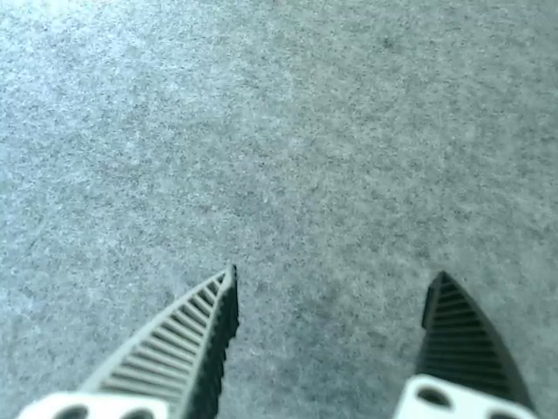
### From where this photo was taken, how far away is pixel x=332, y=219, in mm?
approx. 197 mm

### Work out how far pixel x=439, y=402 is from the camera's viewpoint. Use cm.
approx. 7 cm

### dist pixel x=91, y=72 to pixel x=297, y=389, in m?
approx. 0.21 m

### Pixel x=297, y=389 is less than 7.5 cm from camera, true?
nope

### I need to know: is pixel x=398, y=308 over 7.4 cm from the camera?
yep

